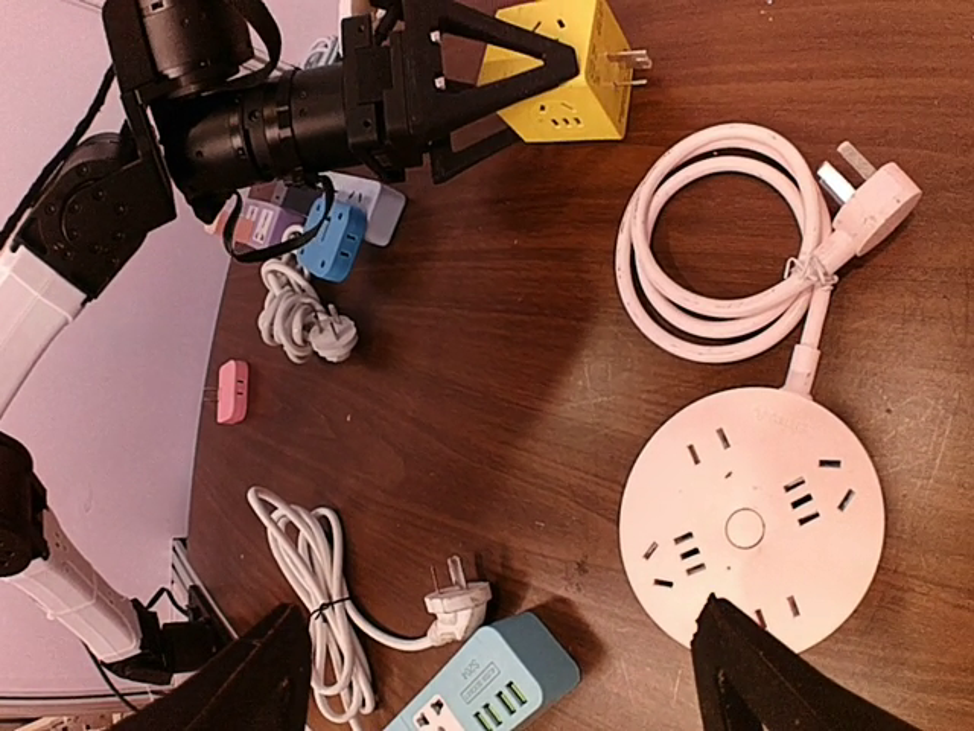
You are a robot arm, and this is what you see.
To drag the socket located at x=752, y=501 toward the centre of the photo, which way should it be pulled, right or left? Left.
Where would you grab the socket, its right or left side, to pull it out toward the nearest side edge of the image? Right.
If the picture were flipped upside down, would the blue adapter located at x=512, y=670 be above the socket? Yes.
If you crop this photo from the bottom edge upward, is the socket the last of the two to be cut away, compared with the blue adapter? Yes.
